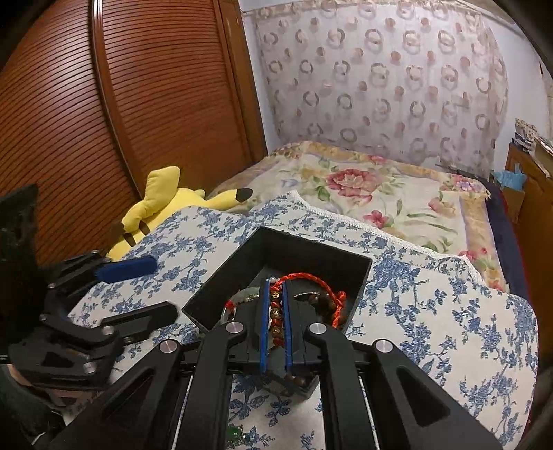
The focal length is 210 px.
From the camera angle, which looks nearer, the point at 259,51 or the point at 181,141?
the point at 181,141

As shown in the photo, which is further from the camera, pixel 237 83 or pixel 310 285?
pixel 237 83

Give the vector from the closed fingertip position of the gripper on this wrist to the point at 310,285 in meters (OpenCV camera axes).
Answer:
(0.038, 0.022, 0.104)

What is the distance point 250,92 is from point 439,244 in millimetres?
1977

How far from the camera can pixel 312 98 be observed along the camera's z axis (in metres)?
1.66

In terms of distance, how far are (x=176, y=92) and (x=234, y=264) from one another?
3.050 ft

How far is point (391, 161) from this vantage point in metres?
1.04

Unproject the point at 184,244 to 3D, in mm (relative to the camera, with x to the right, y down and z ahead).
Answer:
(-152, 18, 335)

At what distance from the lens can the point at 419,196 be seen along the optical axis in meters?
0.79

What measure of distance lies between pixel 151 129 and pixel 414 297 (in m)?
0.97

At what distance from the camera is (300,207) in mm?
748

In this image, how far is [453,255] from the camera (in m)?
0.46

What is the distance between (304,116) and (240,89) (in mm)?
990

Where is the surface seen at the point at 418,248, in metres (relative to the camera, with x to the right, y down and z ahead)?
(0.448, 0.047, 0.561)

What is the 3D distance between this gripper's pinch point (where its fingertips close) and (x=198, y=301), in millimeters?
95

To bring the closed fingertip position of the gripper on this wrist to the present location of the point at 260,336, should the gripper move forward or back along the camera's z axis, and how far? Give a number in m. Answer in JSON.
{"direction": "back", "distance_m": 0.053}

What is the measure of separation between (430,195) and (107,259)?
3.554 ft

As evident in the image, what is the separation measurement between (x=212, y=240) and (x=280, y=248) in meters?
0.14

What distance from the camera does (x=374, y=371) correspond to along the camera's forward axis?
5.8 cm

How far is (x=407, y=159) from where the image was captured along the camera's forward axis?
155.3 cm

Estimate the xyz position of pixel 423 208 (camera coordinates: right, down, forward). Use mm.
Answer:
(613, -104, 724)

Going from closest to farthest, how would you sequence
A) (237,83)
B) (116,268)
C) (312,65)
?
1. (116,268)
2. (237,83)
3. (312,65)

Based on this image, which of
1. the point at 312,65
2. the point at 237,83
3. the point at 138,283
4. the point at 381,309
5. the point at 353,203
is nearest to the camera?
the point at 381,309

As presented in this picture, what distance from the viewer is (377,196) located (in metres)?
0.83

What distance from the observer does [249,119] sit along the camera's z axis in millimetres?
1204

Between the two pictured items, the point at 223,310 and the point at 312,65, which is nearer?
the point at 223,310

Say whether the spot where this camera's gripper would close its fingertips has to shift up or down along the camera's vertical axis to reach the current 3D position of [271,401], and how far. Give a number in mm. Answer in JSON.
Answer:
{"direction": "down", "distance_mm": 111}
